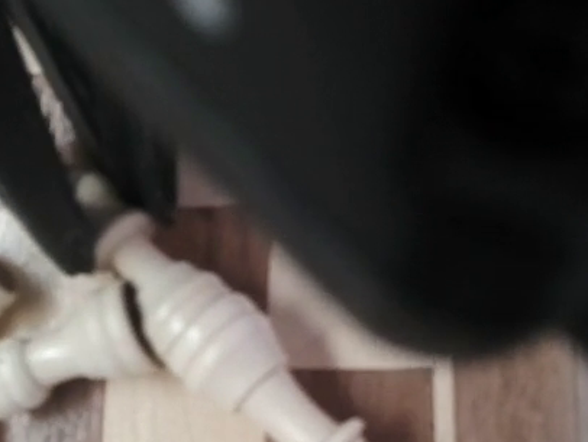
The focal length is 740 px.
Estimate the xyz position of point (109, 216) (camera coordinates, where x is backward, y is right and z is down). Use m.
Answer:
(-0.124, -0.031, -0.001)

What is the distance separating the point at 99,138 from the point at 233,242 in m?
0.035

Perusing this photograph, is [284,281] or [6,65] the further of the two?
[284,281]

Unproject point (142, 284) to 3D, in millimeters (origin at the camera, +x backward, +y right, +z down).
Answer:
(-122, -25, 11)

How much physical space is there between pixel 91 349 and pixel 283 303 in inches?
1.39

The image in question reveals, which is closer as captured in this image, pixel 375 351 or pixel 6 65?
pixel 6 65

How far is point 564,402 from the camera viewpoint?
124 millimetres

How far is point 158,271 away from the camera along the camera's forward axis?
0.402 ft

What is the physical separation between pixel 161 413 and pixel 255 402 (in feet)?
0.079

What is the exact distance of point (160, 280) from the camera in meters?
0.121

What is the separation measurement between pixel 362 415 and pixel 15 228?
7.7 cm

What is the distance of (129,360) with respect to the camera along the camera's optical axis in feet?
0.391

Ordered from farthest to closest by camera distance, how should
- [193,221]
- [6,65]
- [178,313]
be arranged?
[193,221], [178,313], [6,65]

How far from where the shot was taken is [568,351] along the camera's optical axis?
12.6 centimetres

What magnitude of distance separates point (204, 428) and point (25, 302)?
0.043 m

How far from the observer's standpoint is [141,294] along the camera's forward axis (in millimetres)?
121

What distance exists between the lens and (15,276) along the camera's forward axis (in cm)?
14.0

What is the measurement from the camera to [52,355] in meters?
0.121

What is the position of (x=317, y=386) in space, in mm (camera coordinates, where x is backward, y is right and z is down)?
(-129, 4, 29)

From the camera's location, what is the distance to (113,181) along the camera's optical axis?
123 millimetres

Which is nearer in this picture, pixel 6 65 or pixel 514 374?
pixel 6 65

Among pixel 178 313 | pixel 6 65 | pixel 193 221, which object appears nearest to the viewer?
pixel 6 65
